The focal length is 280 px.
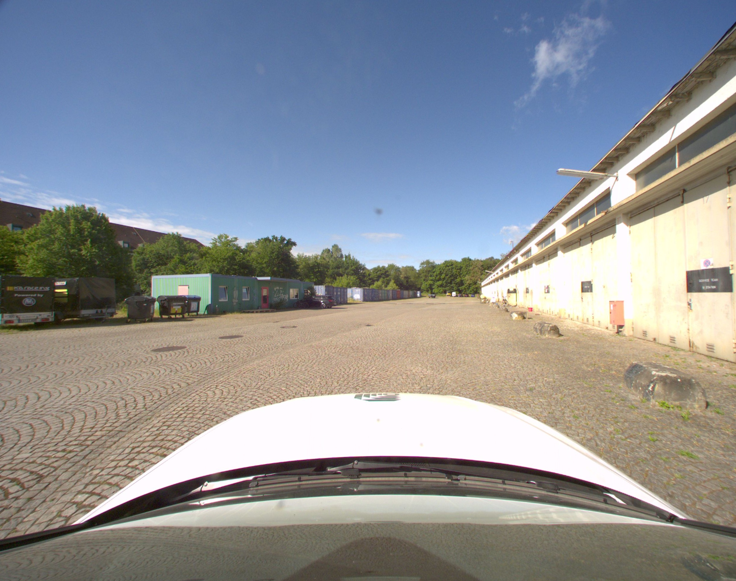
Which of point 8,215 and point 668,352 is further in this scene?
point 8,215

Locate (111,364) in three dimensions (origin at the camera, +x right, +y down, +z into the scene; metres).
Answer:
(-6.05, 1.72, 6.37)

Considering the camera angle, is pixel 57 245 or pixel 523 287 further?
pixel 57 245

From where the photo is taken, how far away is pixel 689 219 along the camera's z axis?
6.02 m

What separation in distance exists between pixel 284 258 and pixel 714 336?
61849 millimetres

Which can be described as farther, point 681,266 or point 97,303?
point 97,303

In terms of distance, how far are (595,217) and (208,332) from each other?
1562 centimetres

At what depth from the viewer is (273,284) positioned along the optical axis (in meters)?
27.4

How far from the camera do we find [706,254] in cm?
565

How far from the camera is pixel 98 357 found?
7041mm

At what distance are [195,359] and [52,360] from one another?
3.42 m

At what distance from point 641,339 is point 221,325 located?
17.2m

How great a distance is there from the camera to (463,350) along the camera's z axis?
6969 millimetres

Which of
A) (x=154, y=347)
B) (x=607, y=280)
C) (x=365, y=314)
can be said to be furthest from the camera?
(x=365, y=314)

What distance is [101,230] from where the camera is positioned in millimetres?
33971

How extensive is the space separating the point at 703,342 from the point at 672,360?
823mm

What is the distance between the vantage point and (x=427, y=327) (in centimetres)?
1217

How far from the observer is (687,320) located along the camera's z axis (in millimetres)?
6143

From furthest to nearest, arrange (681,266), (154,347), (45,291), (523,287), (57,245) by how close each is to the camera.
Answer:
(57,245)
(523,287)
(45,291)
(154,347)
(681,266)

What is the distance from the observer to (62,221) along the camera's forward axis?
33.8 m

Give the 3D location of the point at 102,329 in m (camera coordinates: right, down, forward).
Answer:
(-12.32, 1.83, 12.56)

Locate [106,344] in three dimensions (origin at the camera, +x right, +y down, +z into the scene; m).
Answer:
(-8.81, 1.81, 9.11)

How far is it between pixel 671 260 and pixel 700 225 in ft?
3.57
